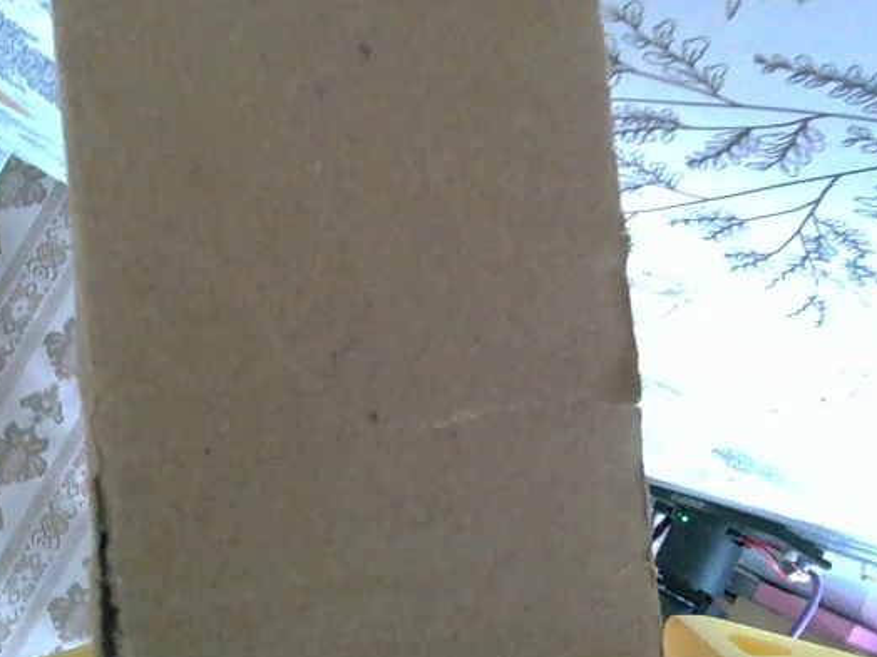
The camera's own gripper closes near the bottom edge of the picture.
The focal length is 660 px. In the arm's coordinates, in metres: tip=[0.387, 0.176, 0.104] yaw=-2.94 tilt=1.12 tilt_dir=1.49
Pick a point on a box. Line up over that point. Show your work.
Box: pixel (377, 589)
Spot straight below the gripper: (731, 94)
Error right in the picture ~ -0.012 m
Error up in the picture ~ 0.033 m (measured parallel to the ground, though from here the point appears below the landing spot)
Picture right, in the arm's axes = (cos(yaw), sin(yaw)) = (cos(-2.94), sin(-2.94)) = (-0.980, -0.200)
Picture up, in the arm's axes = (-sin(yaw), cos(yaw)) = (0.200, -0.980)
Move = error right * picture right + error up * picture up = -0.012 * (-0.980, -0.200) + 0.033 * (0.200, -0.980) = (0.018, -0.030) m
Goal = tip + move = (0.387, 0.176) + (0.018, -0.030) = (0.405, 0.146) m
Distance to move = sqrt(0.018**2 + (-0.030)**2) = 0.035 m
Lined up to begin with (within 0.02 m)? 0.035 >= 0.02, so no
